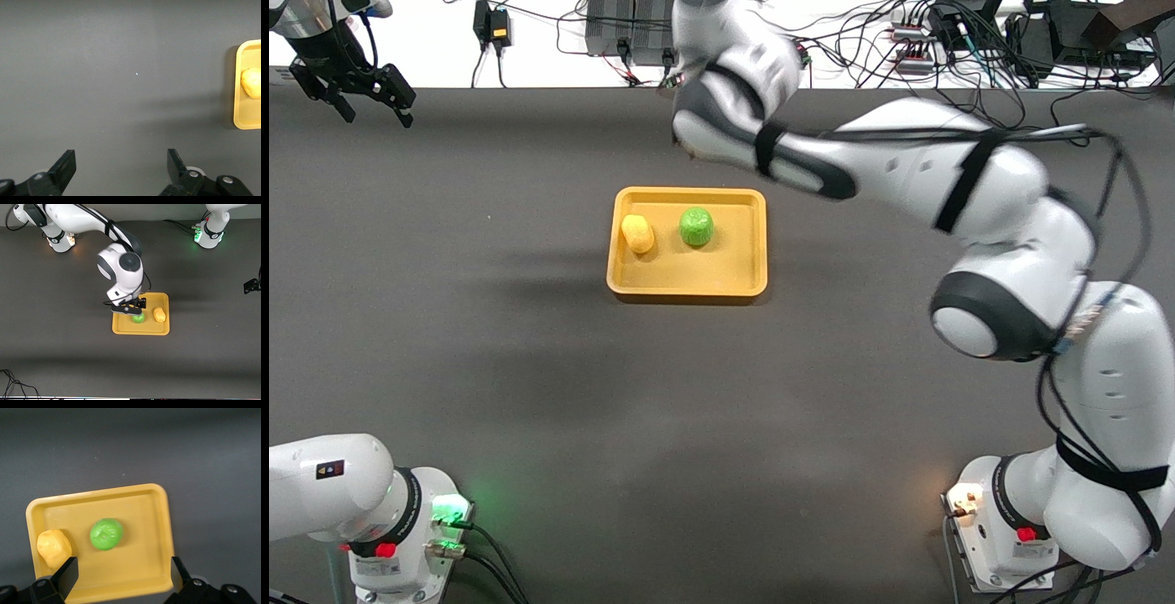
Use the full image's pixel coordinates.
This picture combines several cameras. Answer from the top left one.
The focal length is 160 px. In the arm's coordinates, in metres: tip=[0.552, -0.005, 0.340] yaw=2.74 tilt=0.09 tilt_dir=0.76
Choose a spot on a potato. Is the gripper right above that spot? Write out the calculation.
Potato: pixel (252, 83)
Spot straight below the gripper: (132, 101)
Offset right in the image ≈ 0.334 m
Offset up in the image ≈ 0.056 m
Image right, in the arm's axes = (cos(yaw), sin(yaw)) = (cos(2.74), sin(2.74)) = (-0.920, 0.391)
Image up, in the arm's axes = (-sin(yaw), cos(yaw)) = (-0.391, -0.920)
Move = offset right × image right + offset up × image up = 0.334 × (-0.920, 0.391) + 0.056 × (-0.391, -0.920) = (-0.329, 0.079) m
Target = tip + move = (0.552, -0.005) + (-0.329, 0.079) = (0.223, 0.074) m
Distance to move = √((-0.329)² + 0.079²) = 0.338 m
Lined up (within 0.02 m)? 0.338 ≥ 0.02, so no
